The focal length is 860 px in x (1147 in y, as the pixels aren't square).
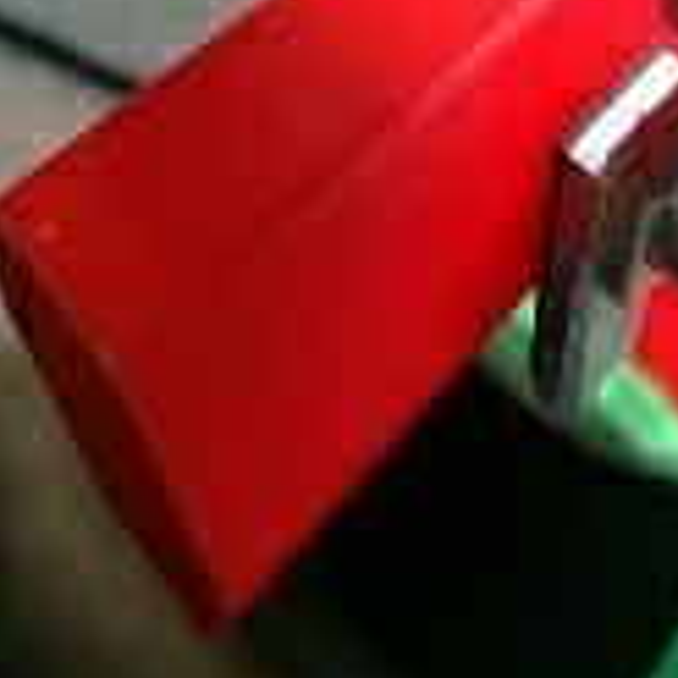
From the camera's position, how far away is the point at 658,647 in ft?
0.458

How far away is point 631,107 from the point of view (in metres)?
0.113

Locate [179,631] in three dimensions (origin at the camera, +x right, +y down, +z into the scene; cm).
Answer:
(-2.6, 3.5, 14.0)

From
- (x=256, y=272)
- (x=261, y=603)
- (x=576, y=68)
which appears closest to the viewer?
(x=256, y=272)

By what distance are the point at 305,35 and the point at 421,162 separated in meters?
0.020

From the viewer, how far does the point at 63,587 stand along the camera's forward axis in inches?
5.24

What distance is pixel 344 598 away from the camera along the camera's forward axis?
17.4 cm

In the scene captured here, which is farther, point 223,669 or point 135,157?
point 223,669

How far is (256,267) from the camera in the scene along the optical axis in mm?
90

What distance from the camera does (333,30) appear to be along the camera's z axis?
0.108 meters

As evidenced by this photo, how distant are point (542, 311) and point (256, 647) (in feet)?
0.215

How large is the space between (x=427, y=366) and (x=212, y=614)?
0.036 metres

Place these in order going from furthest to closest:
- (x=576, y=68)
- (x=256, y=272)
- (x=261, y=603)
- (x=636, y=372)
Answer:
(x=636, y=372)
(x=261, y=603)
(x=576, y=68)
(x=256, y=272)

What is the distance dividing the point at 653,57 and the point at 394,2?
3.8cm

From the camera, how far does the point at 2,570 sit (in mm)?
130

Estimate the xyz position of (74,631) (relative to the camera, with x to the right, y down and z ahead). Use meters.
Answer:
(-0.039, 0.032, 0.128)

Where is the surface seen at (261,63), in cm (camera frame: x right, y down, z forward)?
(-0.9, -2.5, 10.6)

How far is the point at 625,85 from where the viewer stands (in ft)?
0.383

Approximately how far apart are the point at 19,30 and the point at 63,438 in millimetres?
219

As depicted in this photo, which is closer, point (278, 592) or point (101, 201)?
point (101, 201)

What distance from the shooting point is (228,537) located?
3.90 inches

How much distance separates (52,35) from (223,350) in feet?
0.952

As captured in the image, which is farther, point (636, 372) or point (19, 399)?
point (636, 372)
